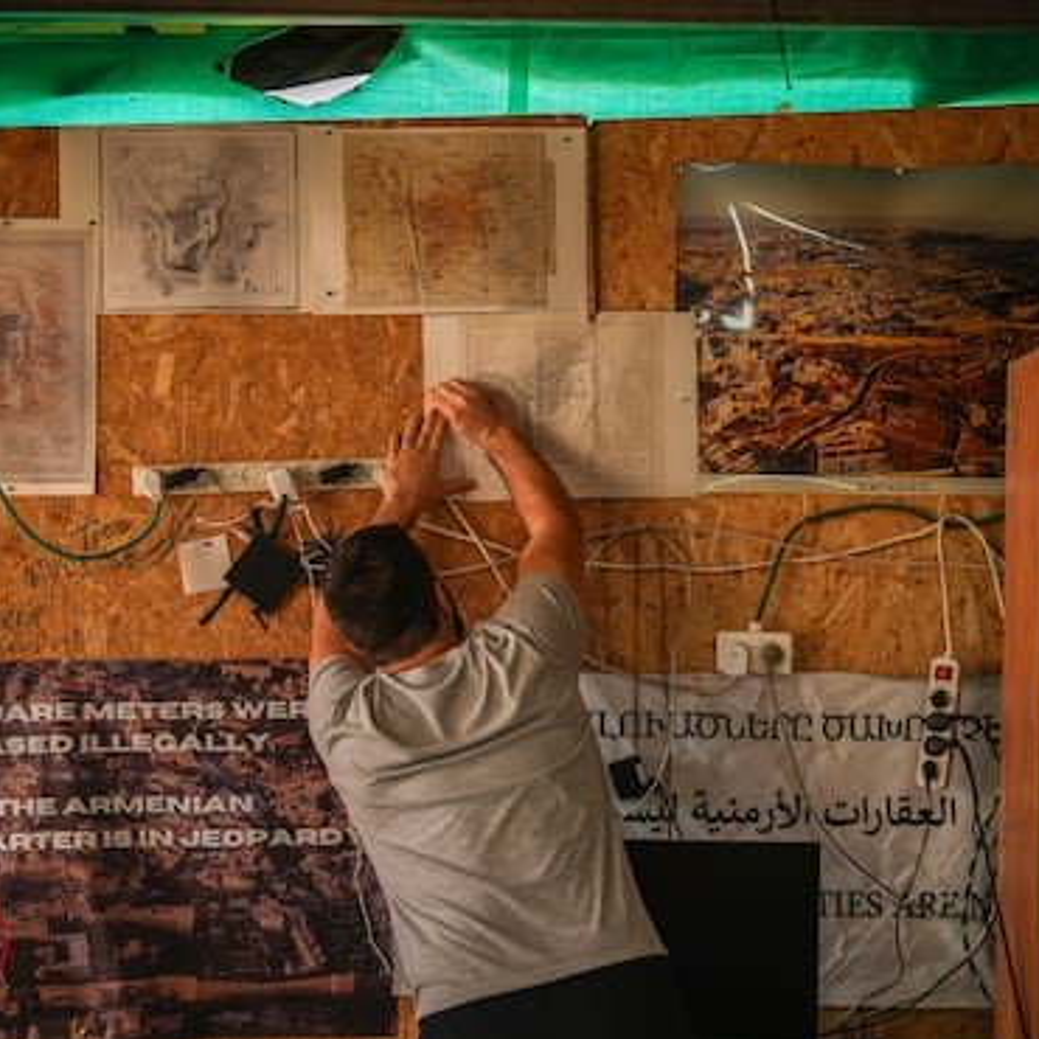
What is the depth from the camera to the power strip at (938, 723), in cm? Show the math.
Edge pixels: (947, 655), (929, 791)
Actual span parallel to the image plane ≈ 27.0 cm
Span in the image = √((947 - 929)² + (791 - 655)²) = 137 px
Focal length ≈ 1300 px
Depth = focal length × actual span / span in the image = 1300 × 27.0 / 137 = 256.2 cm
